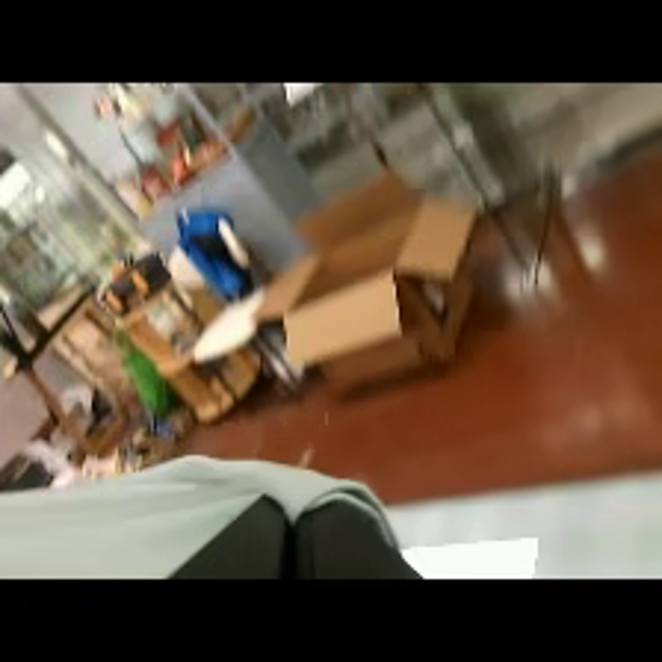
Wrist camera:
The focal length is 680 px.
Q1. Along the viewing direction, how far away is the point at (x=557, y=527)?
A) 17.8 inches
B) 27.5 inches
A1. B

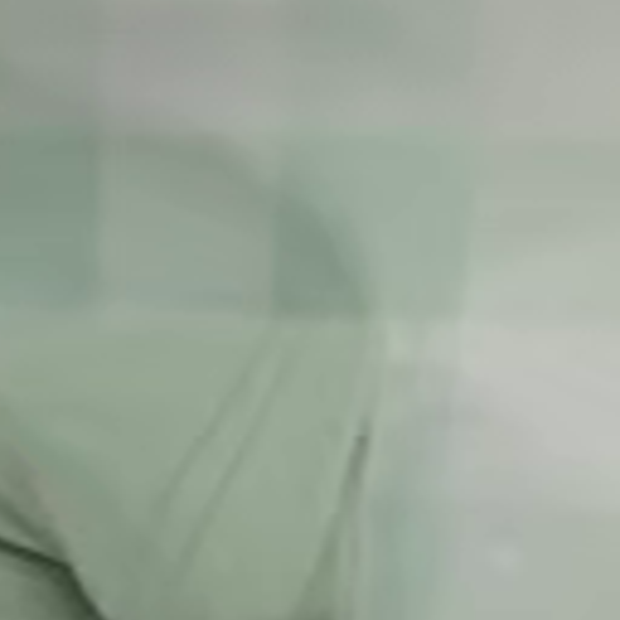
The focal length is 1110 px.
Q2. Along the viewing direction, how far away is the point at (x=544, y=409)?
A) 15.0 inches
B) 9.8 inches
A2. B

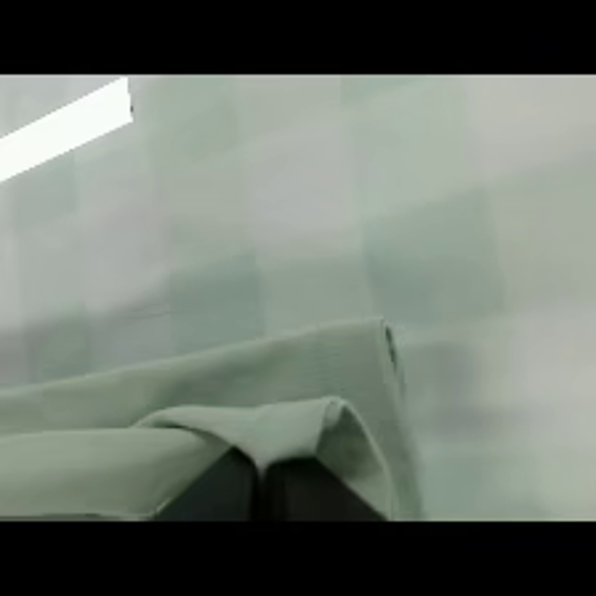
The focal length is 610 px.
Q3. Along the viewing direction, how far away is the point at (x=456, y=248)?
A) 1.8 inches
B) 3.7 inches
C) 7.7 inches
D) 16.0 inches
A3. C

